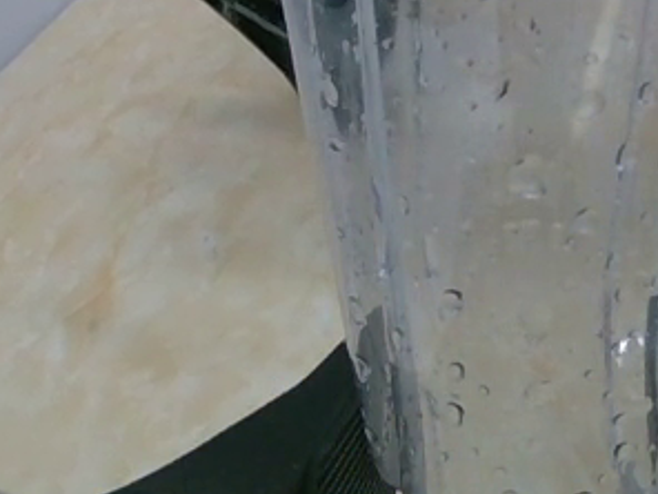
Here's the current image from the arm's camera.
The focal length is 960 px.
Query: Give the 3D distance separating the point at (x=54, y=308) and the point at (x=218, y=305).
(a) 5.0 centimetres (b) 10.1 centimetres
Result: (b)
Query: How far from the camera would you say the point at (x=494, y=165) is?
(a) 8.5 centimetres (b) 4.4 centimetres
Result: (a)
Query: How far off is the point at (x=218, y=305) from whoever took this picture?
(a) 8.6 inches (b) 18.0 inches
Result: (b)
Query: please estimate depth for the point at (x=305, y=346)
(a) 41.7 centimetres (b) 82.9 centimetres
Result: (a)
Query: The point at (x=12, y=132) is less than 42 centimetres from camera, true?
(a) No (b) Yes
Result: (a)
